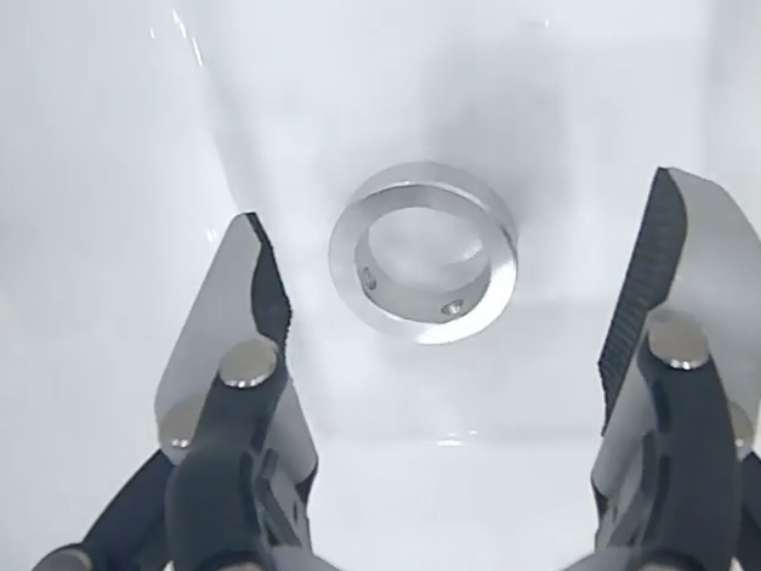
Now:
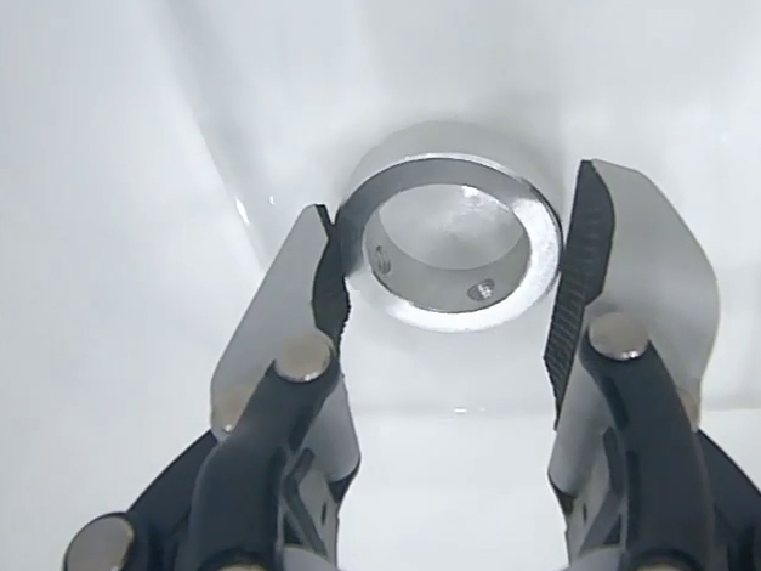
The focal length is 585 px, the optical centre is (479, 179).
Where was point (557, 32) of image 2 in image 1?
[507, 93]
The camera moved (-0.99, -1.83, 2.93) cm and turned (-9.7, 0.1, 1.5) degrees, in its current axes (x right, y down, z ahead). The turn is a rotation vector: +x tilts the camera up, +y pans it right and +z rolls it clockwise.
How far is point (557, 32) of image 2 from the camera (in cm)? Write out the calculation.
Match in image 1: (507, 93)
Lens distortion: small
With the camera's turn undone = (507, 93) rotated by (9.7, -0.1, -1.5) degrees = (503, -13)
Shift in x = 503 − 557 = -54 px
Pixels from centre = 503 − 479 = 24 px
Depth = (focal length × move right − pixels from centre × move ahead) ÷ shift = (585 × (-0.99) − 24 × 2.93) ÷ (-54) = (-579.15 − 70.32) ÷ (-54) = -649.47 ÷ (-54) = 12.0 cm
